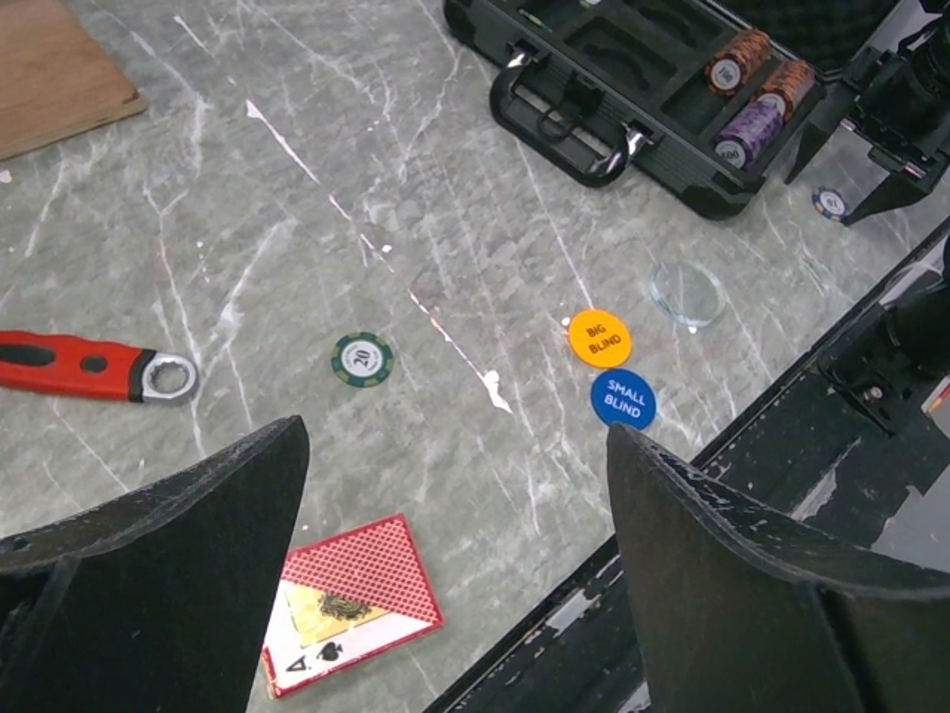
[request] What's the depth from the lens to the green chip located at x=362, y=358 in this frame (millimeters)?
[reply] approximately 423 mm
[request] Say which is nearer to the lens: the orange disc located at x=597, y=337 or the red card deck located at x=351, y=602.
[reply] the red card deck
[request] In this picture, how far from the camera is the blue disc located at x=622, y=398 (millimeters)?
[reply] approximately 455 mm
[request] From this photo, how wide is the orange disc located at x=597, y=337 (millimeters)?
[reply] approximately 48 mm
